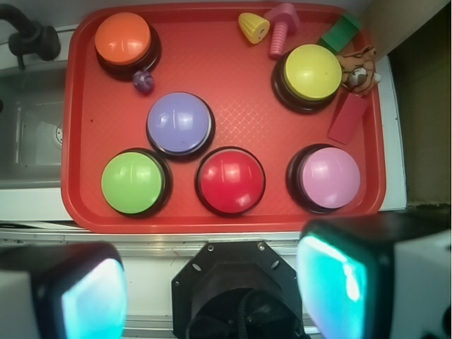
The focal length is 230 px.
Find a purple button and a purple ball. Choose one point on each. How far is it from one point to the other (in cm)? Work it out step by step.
Purple button: pixel (180, 124), depth ≈ 27.0 cm
Purple ball: pixel (143, 81), depth ≈ 28.2 cm
Gap in the image plane ≈ 7.3 cm
Depth gap = 28.2 - 27.0 = 1.2 cm
Distance = sqrt(gap in the image plane^2 + depth gap^2) = sqrt(7.3^2 + 1.2^2) = 7.4 cm
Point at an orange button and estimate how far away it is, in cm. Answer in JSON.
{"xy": [123, 39], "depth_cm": 27.3}
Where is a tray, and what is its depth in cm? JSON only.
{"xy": [211, 63], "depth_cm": 30.9}
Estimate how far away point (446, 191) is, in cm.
25.5
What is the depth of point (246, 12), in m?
0.305
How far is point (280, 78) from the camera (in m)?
0.287
